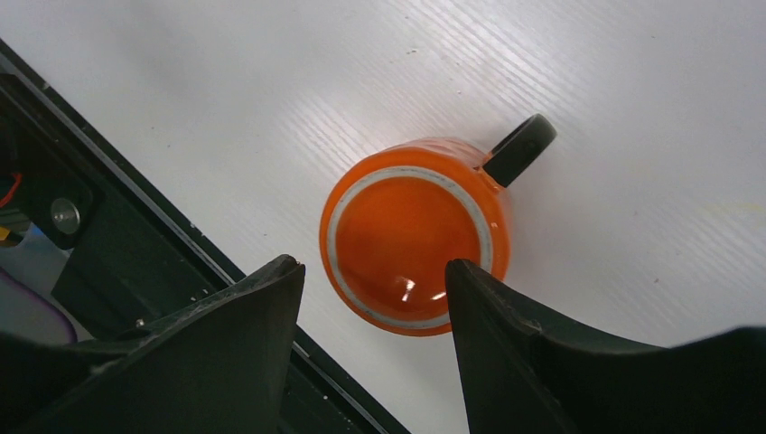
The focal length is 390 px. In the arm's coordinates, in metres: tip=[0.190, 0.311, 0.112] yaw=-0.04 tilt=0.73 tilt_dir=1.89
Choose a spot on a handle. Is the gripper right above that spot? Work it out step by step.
Handle: at (519, 148)
Spot straight below the gripper: (385, 251)
Offset right in the picture ≈ 0.051 m
Offset up in the picture ≈ 0.043 m
Picture right, in the arm's axes = (cos(yaw), sin(yaw)) = (cos(-0.04), sin(-0.04)) = (0.999, -0.040)
Picture up, in the arm's axes = (-sin(yaw), cos(yaw)) = (0.040, 0.999)
Move = offset right * picture right + offset up * picture up = 0.051 * (0.999, -0.040) + 0.043 * (0.040, 0.999) = (0.053, 0.041) m
Goal = tip + move = (0.190, 0.311) + (0.053, 0.041) = (0.243, 0.352) m
Length of the move = sqrt(0.053^2 + 0.041^2) = 0.067 m
Lined up (within 0.02 m)? 0.067 >= 0.02, so no
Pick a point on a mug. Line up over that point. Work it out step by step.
Mug: at (415, 214)
Spot straight below the gripper: (385, 251)
Offset right in the picture ≈ 0.012 m
Offset up in the picture ≈ 0.017 m
Picture right, in the arm's axes = (cos(yaw), sin(yaw)) = (cos(-0.04), sin(-0.04)) = (0.999, -0.040)
Picture up, in the arm's axes = (-sin(yaw), cos(yaw)) = (0.040, 0.999)
Move = offset right * picture right + offset up * picture up = 0.012 * (0.999, -0.040) + 0.017 * (0.040, 0.999) = (0.013, 0.017) m
Goal = tip + move = (0.190, 0.311) + (0.013, 0.017) = (0.203, 0.328) m
Length of the move = sqrt(0.013^2 + 0.017^2) = 0.021 m
Lined up to begin with (within 0.02 m)? 0.021 >= 0.02, so no
